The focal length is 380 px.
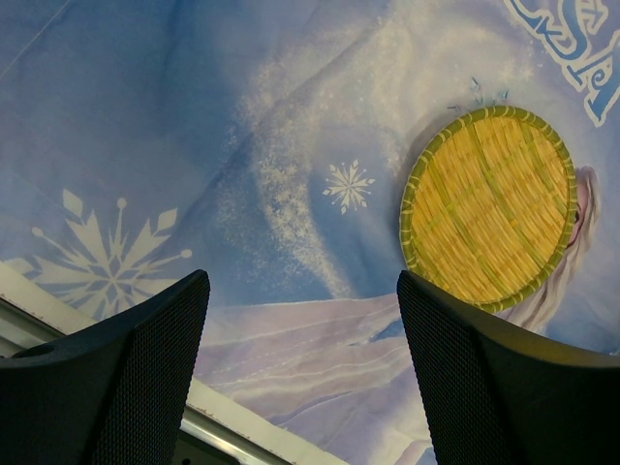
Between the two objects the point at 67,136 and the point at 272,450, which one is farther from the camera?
the point at 272,450

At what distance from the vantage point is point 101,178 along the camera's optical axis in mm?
253

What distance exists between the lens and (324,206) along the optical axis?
29.8 centimetres

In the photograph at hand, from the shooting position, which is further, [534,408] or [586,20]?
[586,20]

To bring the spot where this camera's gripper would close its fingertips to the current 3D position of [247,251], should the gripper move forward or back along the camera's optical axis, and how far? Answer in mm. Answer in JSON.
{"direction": "forward", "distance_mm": 139}

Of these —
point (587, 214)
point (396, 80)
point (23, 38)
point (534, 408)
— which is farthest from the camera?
point (587, 214)

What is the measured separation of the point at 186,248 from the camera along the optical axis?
0.906 ft

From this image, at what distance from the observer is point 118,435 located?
7.9 centimetres

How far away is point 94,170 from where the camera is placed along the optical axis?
25.2cm

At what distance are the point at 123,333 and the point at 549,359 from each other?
8.7cm

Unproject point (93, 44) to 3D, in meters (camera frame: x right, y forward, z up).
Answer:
(-0.138, 0.239, 0.121)

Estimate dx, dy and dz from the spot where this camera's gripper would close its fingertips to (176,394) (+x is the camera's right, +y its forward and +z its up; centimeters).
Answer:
(-3.7, -3.7, -3.0)

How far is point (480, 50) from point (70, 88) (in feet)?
1.01

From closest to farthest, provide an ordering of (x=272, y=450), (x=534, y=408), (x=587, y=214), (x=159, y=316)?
(x=534, y=408)
(x=159, y=316)
(x=272, y=450)
(x=587, y=214)

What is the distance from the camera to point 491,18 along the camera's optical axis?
308 mm

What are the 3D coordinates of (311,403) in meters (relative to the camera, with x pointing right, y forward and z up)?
(0.000, 0.328, -0.146)

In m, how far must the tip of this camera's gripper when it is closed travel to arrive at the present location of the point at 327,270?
0.16

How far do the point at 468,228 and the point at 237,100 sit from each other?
21.7 cm

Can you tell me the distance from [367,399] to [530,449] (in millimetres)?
295

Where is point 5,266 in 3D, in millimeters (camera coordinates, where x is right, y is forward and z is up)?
(-201, 247, -21)

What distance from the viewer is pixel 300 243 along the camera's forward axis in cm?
29.9

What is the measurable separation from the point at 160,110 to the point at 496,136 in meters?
0.26

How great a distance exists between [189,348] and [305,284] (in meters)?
0.18

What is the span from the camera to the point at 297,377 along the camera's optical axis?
1.048 ft

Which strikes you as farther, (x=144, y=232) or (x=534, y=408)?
(x=144, y=232)

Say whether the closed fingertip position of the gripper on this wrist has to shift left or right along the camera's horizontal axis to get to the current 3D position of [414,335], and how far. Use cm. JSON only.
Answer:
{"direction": "right", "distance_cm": 3.9}

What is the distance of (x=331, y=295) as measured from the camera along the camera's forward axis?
0.31m
